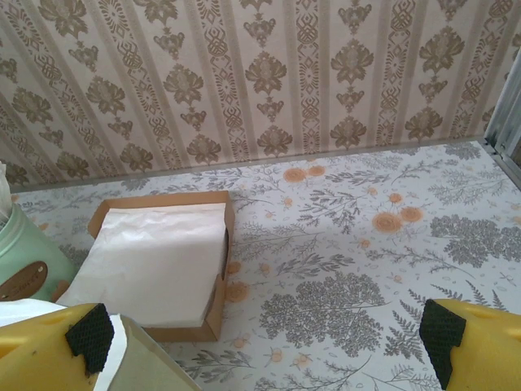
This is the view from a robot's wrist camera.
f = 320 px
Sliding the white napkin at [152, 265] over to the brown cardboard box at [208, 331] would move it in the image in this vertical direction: down.
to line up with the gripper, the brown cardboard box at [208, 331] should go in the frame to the right.
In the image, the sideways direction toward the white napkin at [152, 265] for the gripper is left.
